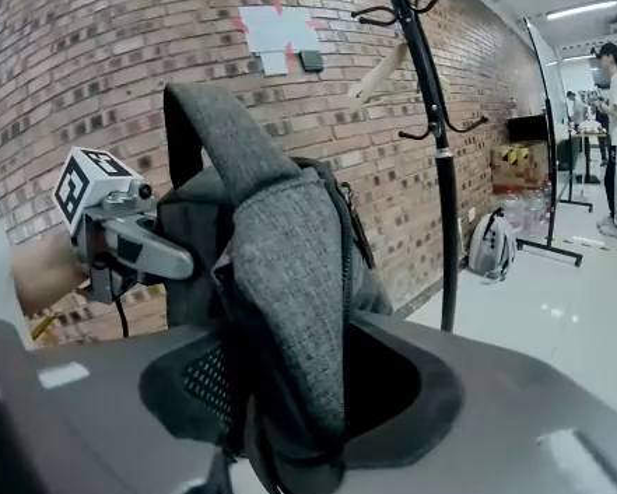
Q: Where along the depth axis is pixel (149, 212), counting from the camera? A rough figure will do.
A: approx. 0.21 m
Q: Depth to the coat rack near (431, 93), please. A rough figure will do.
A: approx. 0.40 m
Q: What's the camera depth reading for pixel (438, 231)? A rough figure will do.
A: approx. 1.21 m
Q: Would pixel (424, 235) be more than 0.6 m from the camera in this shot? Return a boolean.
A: true
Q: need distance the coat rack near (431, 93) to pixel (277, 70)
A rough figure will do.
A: approx. 0.54 m
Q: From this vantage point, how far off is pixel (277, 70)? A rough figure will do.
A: approx. 0.59 m
